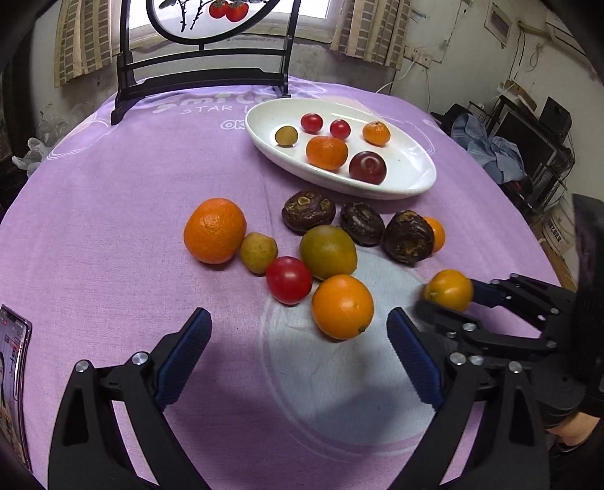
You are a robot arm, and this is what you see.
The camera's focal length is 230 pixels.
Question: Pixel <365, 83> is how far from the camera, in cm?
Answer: Around 92.7 cm.

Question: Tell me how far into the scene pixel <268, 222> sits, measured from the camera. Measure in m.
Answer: Around 0.189 m.

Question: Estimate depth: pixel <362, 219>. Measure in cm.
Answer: Around 18.4 cm.

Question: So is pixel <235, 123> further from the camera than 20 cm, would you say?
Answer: Yes.

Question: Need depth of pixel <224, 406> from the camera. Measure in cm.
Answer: Around 10.3 cm.

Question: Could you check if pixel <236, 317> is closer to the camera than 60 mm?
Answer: No.

